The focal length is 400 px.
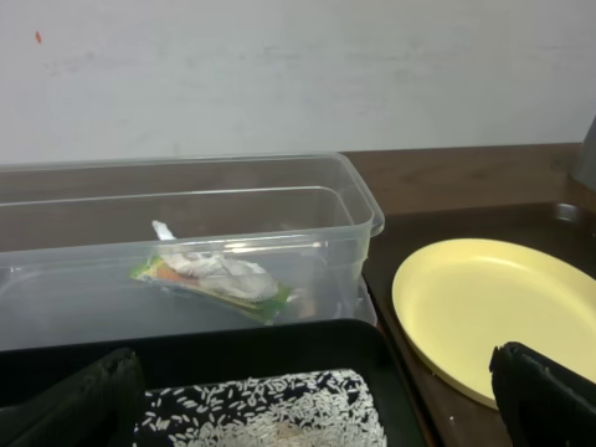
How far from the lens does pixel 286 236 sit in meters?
0.247

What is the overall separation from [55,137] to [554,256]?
0.622 m

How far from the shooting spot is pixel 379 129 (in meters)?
0.613

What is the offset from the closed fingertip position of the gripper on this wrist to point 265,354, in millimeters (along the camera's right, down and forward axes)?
(-25, 53, 174)

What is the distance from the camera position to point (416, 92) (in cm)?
59.2

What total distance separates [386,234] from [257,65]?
291mm

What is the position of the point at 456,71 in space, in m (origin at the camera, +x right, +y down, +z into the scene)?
(0.234, -0.225, 0.584)

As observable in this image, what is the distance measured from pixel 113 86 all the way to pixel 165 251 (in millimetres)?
384

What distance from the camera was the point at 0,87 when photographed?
51.1 centimetres

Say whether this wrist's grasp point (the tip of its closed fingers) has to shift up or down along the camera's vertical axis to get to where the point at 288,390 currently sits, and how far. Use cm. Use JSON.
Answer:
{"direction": "down", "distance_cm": 7.7}

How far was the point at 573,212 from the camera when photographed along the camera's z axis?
44.7 centimetres

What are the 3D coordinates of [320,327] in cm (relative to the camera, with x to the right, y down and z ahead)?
(1.5, 6.8, 26.6)

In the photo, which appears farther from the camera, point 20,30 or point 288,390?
point 20,30

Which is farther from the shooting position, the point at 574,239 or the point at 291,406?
the point at 574,239

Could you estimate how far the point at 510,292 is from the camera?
346mm

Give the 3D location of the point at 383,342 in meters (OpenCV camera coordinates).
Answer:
(0.055, 0.076, 0.257)

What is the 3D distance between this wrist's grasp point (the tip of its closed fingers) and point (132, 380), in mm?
42

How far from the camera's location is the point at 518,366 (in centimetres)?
7.8

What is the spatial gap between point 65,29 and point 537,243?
1.943 ft

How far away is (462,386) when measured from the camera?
0.857 ft

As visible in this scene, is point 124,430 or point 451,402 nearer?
point 124,430

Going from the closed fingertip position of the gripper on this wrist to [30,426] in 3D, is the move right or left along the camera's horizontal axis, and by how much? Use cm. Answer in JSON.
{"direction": "left", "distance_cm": 4.5}

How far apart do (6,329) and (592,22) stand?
788 millimetres

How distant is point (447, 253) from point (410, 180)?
192 millimetres

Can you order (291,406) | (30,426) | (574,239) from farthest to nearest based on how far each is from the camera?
(574,239)
(291,406)
(30,426)

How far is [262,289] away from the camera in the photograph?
269 mm

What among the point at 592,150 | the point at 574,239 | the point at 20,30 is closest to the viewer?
the point at 574,239
